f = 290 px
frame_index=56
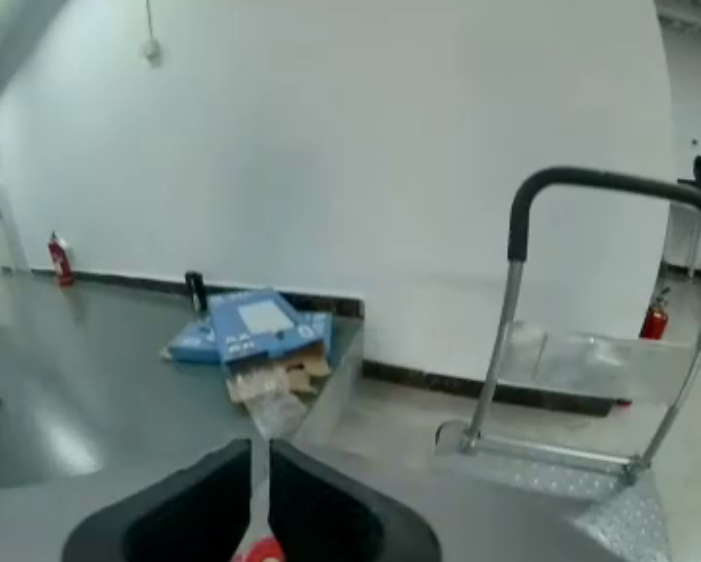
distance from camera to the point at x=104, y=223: 135 cm.
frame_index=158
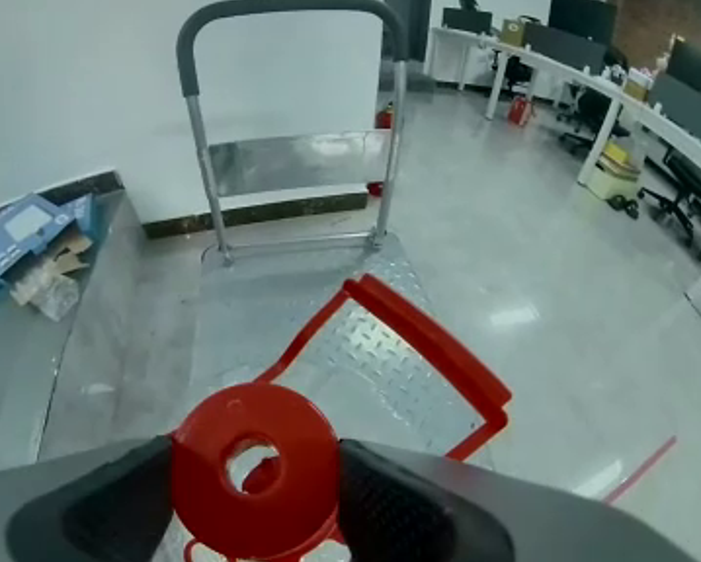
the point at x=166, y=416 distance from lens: 64 cm.
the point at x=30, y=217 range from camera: 58 cm.
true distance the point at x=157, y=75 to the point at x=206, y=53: 17 cm.
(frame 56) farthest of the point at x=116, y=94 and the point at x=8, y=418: The point at x=116, y=94.
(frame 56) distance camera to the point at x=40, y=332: 91 cm.
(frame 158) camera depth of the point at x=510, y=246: 133 cm.
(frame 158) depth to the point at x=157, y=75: 69 cm.
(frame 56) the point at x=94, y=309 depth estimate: 117 cm.
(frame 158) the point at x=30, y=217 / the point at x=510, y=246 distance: 187 cm.
